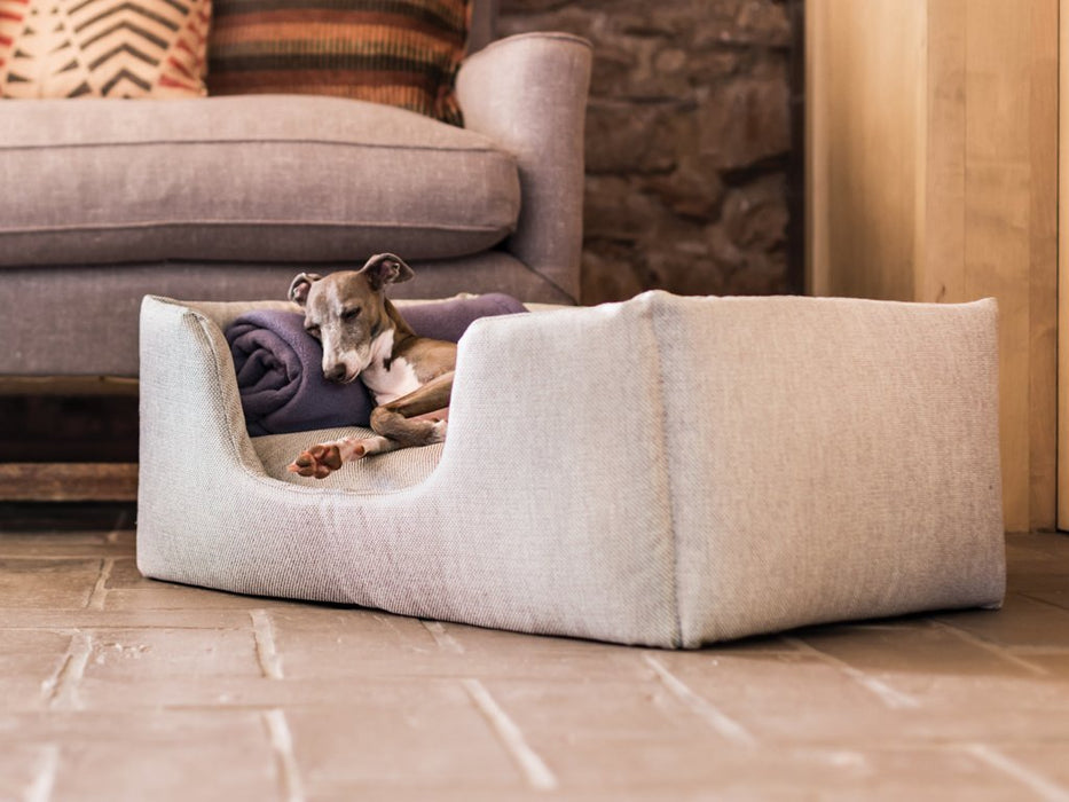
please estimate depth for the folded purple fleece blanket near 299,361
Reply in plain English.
The camera sees the folded purple fleece blanket near 299,361 at a depth of 2245 mm.

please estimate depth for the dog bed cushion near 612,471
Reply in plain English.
The camera sees the dog bed cushion near 612,471 at a depth of 1840 mm.

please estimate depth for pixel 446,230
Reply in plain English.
The camera sees pixel 446,230 at a depth of 2549 mm.

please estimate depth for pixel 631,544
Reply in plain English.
The camera sees pixel 631,544 at a depth of 1834 mm.

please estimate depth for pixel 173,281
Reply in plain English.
The camera sees pixel 173,281 at a depth of 2522 mm.

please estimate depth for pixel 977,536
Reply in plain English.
The camera sees pixel 977,536 at a depth of 2008 mm.

